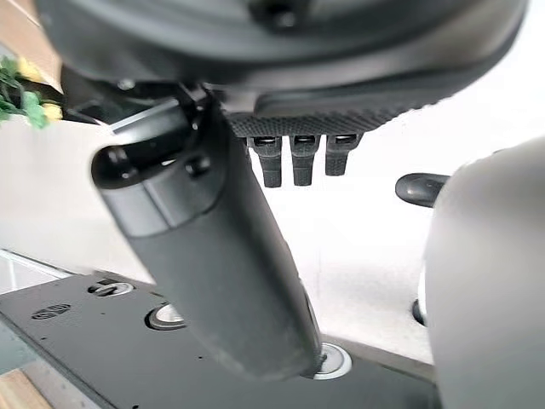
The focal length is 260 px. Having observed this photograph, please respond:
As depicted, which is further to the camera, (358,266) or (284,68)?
(358,266)

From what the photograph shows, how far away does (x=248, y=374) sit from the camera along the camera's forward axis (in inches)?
3.12

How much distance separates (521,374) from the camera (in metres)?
0.09

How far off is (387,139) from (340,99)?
0.54 meters

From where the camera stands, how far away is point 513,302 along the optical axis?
99 mm

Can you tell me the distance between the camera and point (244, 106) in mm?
64

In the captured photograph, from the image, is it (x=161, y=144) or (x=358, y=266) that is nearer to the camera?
(x=161, y=144)

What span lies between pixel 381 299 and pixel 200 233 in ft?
1.98

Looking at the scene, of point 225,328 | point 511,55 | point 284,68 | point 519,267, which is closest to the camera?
point 284,68

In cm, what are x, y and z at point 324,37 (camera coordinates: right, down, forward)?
(1.0, -3.1, 4.6)

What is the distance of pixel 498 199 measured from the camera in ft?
0.40

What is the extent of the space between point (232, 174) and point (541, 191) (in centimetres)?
13.6

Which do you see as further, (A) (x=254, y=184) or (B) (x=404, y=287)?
(B) (x=404, y=287)

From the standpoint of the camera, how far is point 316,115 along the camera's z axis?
0.07 metres

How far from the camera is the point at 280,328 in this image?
0.252ft

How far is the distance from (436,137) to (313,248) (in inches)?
13.69

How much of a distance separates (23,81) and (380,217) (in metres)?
0.62

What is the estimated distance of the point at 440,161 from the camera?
49.3cm

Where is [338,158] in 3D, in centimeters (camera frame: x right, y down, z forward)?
(3.8, -3.0, 14.4)

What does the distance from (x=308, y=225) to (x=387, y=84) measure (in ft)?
1.95

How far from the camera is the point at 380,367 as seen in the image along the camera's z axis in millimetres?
558

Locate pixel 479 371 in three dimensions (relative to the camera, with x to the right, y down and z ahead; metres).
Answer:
(0.083, 0.063, 0.100)

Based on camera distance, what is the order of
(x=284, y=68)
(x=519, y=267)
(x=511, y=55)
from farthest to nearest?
1. (x=511, y=55)
2. (x=519, y=267)
3. (x=284, y=68)
